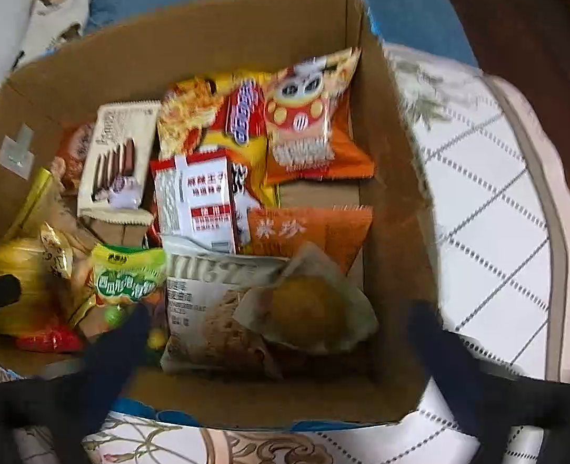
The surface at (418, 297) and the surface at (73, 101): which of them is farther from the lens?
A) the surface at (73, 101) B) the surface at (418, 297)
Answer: A
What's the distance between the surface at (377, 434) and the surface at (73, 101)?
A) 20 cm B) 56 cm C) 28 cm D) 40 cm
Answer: D
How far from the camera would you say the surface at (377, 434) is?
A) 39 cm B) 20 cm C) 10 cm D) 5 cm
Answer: B
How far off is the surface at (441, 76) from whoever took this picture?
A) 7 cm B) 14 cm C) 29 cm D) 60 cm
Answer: C
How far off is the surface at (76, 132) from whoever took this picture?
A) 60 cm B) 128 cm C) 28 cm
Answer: C
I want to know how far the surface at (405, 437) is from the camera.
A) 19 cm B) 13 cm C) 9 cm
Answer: A
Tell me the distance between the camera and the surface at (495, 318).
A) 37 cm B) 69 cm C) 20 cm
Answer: C
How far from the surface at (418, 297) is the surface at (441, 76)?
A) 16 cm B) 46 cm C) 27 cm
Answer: C
